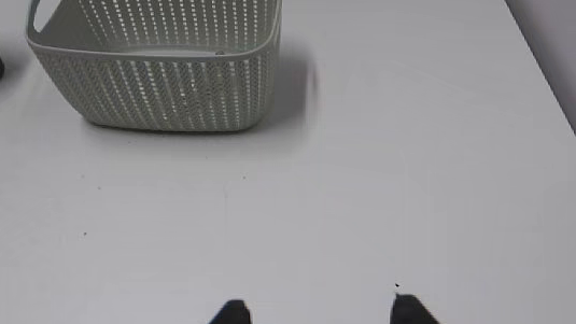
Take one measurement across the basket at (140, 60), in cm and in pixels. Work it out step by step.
Real size ~ 18.8 cm
Edge pixels: (40, 61), (276, 61)
Apparent size = 276 - 40 = 236 px
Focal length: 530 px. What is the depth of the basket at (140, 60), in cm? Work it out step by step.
Distance = focal length * real size / apparent size = 530 * 18.8 / 236 = 42.2 cm
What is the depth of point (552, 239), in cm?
41.5
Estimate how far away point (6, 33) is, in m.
0.580
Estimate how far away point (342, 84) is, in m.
0.533
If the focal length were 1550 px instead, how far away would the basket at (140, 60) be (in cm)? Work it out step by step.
Distance = focal length * real size / apparent size = 1550 * 18.8 / 236 = 123.5 cm
